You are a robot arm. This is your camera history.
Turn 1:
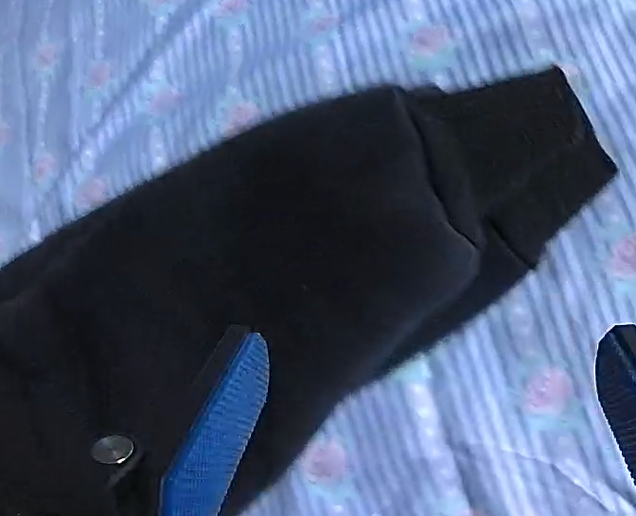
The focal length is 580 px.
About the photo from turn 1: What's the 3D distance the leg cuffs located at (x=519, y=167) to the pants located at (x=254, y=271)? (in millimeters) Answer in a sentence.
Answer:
The distance of the leg cuffs located at (x=519, y=167) from the pants located at (x=254, y=271) is about 121 millimetres.
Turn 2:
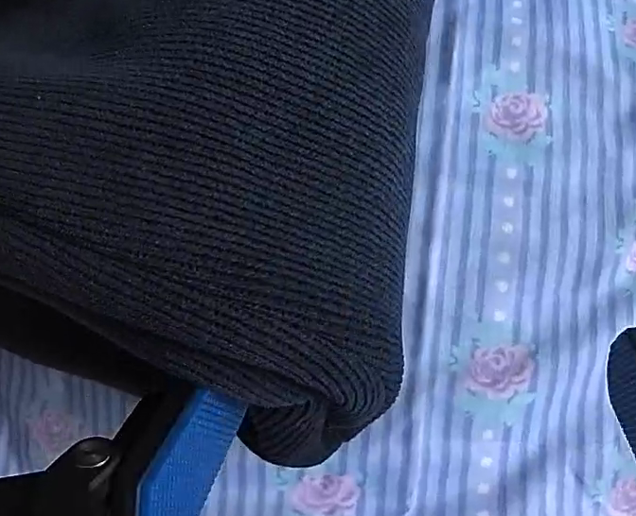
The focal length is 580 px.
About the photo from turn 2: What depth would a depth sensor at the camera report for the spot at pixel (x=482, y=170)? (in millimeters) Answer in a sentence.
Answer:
The z-distance from the camera to the spot at pixel (x=482, y=170) is 191 millimetres.
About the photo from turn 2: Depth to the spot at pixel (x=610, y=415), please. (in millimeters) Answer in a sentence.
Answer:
The range from the camera to the spot at pixel (x=610, y=415) is 174 millimetres.
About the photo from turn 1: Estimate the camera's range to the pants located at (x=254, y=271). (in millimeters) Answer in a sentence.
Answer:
Looking through the camera, the pants located at (x=254, y=271) is about 254 millimetres away.
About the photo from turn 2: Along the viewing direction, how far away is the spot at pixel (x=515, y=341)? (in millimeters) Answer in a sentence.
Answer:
Measured from the camera, the spot at pixel (x=515, y=341) is 182 millimetres away.
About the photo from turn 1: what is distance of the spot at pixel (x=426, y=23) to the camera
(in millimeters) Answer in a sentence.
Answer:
From where the picture was taken, the spot at pixel (x=426, y=23) is about 280 millimetres away.
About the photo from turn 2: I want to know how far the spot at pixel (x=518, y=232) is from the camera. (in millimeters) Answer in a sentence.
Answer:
The estimated depth of the spot at pixel (x=518, y=232) from the camera is 187 millimetres.
